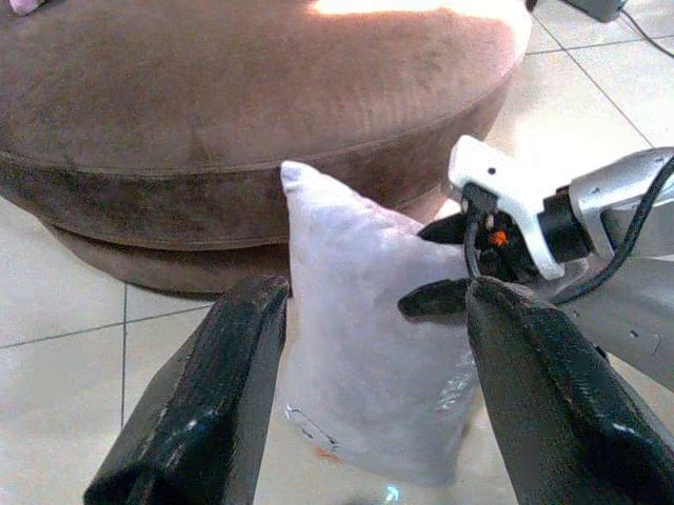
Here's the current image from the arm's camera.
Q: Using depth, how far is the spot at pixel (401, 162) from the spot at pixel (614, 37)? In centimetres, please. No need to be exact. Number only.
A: 101
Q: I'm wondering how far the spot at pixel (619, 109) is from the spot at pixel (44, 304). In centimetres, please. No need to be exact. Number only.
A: 122
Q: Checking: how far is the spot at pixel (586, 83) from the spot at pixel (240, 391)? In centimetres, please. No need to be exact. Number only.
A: 120
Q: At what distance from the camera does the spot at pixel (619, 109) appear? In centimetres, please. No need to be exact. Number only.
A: 97
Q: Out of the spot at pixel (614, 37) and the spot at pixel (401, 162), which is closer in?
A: spot at pixel (401, 162)
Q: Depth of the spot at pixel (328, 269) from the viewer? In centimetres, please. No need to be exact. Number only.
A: 38
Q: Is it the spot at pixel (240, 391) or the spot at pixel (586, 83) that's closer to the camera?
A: spot at pixel (240, 391)
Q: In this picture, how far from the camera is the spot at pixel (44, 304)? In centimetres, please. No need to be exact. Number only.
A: 69
